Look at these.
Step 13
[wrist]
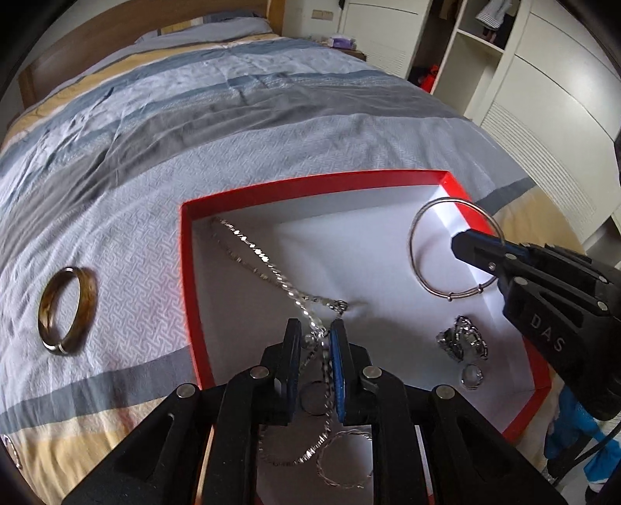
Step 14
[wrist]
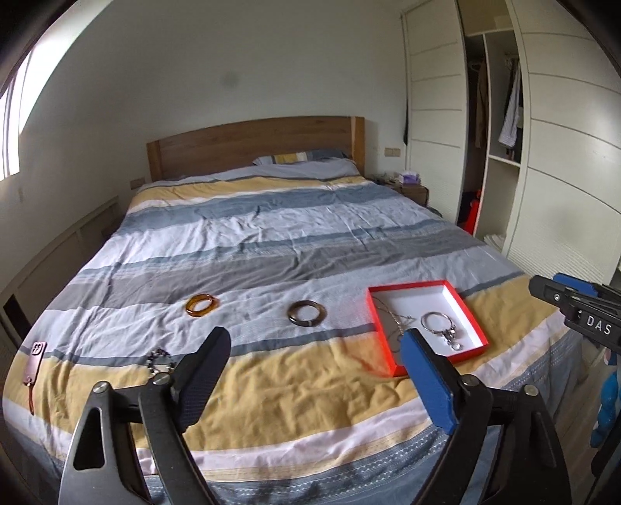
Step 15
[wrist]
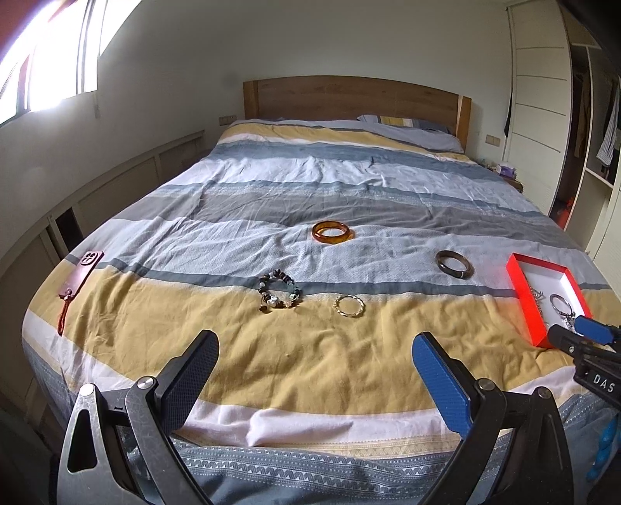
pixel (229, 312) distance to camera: 12.2 inches
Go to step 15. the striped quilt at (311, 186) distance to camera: 26.7 inches
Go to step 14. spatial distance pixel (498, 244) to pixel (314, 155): 61.8 inches
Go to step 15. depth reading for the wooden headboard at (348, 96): 58.6 inches
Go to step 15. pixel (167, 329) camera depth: 11.0 inches
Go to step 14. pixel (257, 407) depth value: 11.7 inches
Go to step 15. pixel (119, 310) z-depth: 11.5 inches
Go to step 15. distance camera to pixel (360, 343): 10.8 inches
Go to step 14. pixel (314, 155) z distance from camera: 69.4 inches
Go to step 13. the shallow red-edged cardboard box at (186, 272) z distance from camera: 4.1 inches
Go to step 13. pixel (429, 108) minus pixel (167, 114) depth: 4.2 inches
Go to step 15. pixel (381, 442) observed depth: 6.7 inches
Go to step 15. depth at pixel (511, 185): 54.4 inches
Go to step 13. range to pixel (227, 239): 5.9 inches
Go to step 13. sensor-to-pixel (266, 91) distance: 11.8 inches
